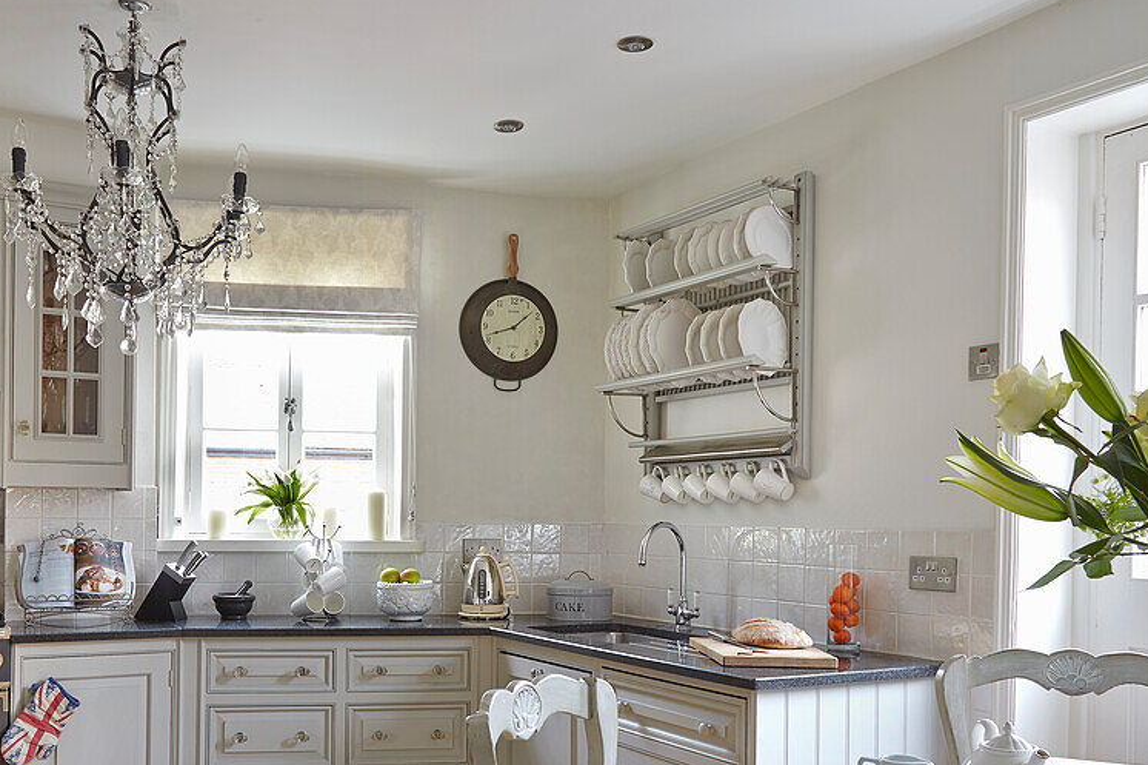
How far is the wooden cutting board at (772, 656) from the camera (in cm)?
297.7
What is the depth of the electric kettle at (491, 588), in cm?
424.2
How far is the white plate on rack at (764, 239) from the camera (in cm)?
356.4
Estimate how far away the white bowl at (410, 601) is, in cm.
414.1
